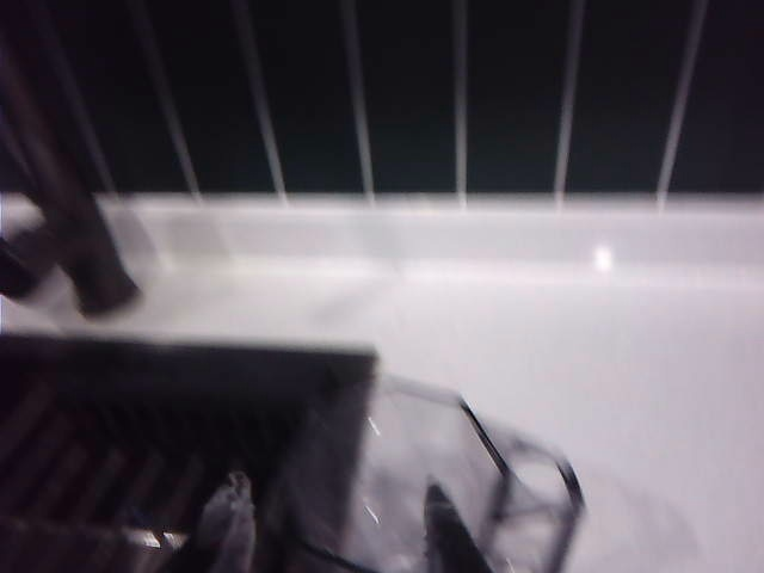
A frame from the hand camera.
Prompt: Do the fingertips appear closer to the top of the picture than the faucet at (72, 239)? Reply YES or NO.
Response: NO

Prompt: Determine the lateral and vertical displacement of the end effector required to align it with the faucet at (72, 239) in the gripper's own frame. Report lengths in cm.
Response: left by 22.8, then down by 9.8

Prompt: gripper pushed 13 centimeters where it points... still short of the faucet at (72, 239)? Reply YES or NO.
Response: YES

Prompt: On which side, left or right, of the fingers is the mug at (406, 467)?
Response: right

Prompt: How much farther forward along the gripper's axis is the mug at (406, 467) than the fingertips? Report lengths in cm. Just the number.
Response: 14.7

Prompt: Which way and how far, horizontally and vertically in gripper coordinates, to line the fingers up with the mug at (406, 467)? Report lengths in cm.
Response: right by 1.6, then down by 16.8

